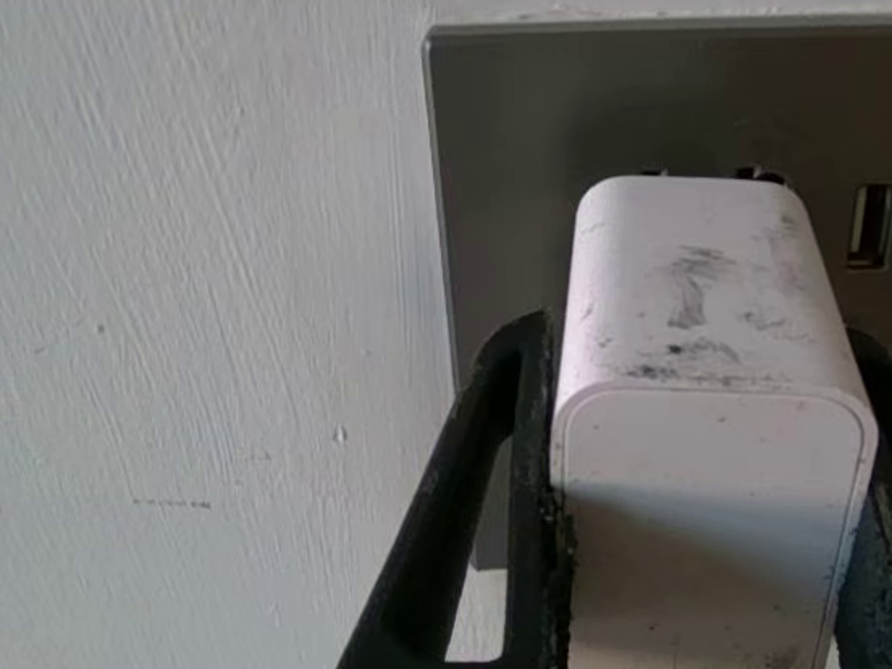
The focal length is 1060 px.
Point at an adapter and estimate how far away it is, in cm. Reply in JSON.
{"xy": [706, 511], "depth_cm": 9.8}
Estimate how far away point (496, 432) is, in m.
0.112
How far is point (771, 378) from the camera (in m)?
0.093
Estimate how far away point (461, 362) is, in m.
0.159
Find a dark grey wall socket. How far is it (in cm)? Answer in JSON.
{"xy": [763, 105], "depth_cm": 13.9}
